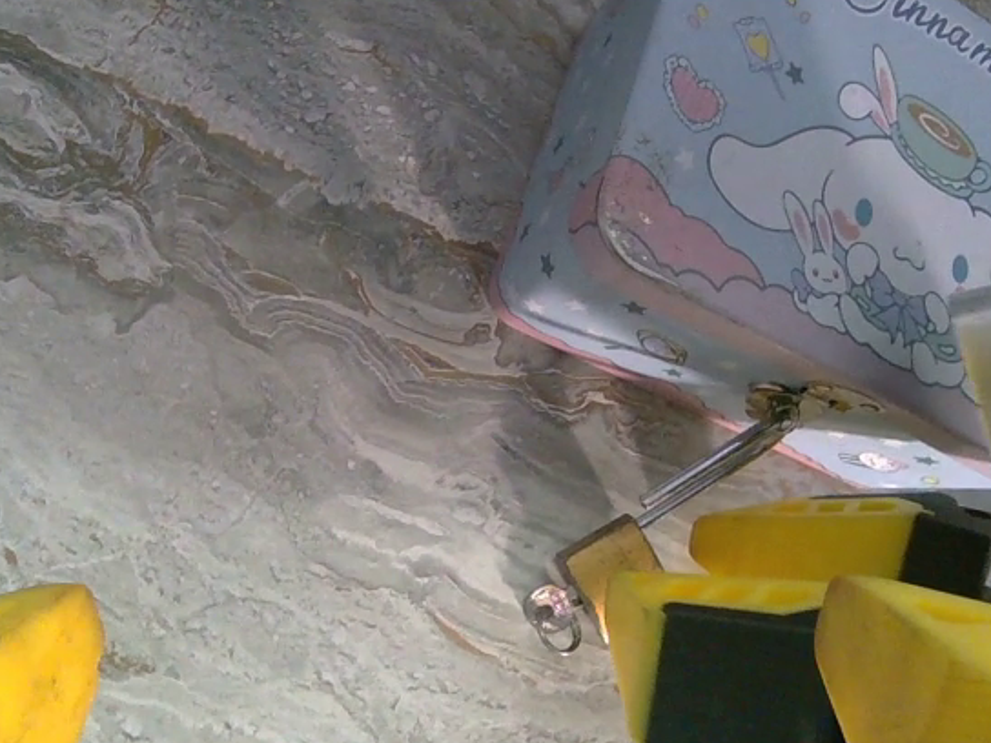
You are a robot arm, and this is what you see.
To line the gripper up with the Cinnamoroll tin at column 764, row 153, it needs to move 8 cm to the right.
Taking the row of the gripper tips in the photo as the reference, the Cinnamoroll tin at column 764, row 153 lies above it.
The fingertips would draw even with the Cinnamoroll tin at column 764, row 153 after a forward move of 11 cm.
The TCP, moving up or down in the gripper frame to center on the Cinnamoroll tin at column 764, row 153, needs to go 4 cm up.
